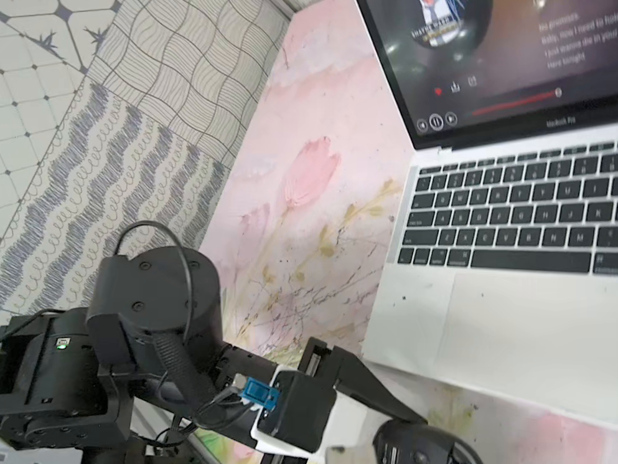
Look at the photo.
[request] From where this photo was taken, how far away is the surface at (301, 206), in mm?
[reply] 596 mm.
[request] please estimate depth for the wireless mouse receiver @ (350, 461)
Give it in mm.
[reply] 90 mm.
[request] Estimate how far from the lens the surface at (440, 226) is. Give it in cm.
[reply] 39.0 cm.
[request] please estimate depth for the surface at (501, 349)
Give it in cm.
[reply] 30.1 cm.
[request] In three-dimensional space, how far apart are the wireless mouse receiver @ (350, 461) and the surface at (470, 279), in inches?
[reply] 11.3 in.
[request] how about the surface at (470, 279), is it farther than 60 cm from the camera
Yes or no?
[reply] No.
